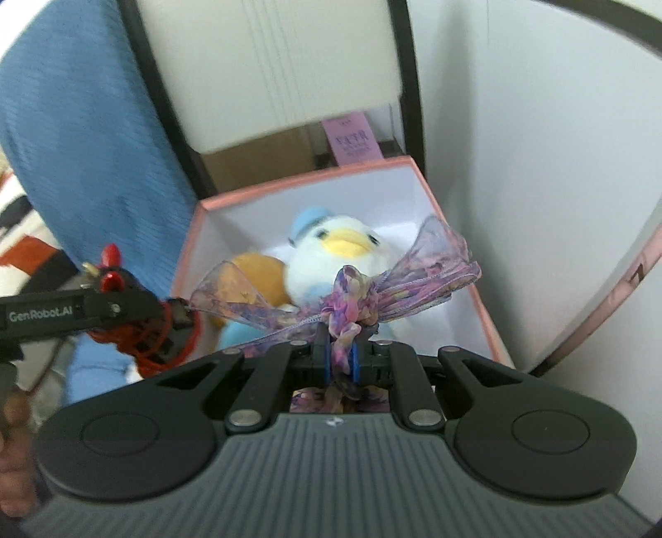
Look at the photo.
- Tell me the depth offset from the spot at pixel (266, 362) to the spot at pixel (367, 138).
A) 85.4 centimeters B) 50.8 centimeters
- A
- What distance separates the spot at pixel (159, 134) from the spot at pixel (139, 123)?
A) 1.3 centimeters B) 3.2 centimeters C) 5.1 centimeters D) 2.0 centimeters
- B
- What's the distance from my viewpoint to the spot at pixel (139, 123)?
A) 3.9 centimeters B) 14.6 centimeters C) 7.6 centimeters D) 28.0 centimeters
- D
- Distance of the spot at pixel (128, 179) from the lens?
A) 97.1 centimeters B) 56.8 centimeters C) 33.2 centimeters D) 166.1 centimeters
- C
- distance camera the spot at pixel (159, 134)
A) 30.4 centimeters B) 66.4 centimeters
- A
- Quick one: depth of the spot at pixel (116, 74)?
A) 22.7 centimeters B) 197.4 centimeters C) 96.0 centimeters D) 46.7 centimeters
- A
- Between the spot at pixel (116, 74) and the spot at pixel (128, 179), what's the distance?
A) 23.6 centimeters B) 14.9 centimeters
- B
